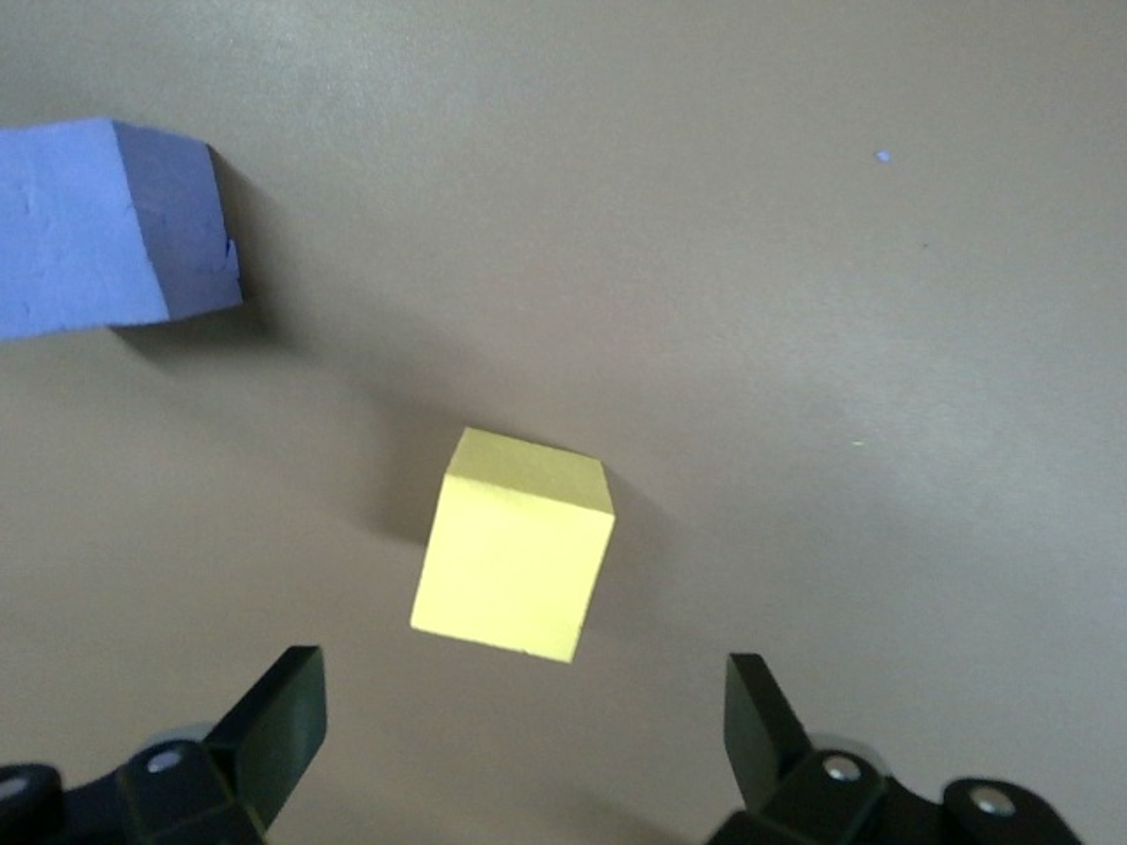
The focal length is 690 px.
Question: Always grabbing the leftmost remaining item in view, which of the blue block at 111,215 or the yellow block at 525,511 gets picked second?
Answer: the yellow block

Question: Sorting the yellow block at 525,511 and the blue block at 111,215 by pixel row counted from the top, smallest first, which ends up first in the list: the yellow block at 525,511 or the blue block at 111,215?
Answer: the blue block

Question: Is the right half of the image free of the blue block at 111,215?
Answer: yes

